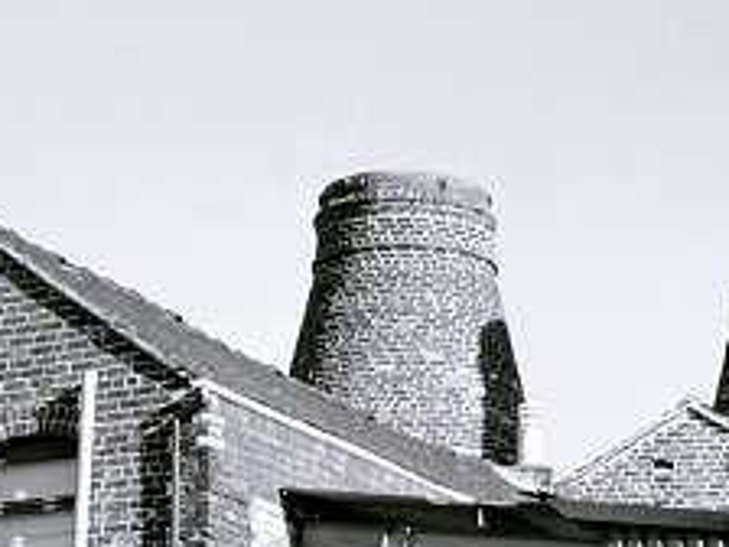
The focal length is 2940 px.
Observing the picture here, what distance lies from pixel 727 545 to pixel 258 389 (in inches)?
184

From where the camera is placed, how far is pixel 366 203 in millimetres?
34990

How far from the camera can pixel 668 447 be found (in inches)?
1118

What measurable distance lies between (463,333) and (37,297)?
1391cm

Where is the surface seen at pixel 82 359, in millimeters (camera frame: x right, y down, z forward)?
(-1989, 610, 20734)

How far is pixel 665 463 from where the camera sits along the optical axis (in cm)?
2834

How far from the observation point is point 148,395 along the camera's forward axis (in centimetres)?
2035

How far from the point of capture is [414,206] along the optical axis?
3489cm

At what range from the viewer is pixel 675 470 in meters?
28.3

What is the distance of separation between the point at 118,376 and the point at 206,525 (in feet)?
4.93

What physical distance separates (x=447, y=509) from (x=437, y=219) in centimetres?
1555

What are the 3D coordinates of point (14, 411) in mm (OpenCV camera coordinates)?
(-2487, 984, 20832)

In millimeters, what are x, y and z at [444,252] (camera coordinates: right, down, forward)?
(939, -250, 34848)

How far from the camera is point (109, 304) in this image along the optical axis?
2114cm

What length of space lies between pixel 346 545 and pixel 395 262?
47.2 ft

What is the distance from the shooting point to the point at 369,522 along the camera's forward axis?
2054 cm

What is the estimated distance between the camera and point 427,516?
19.8m
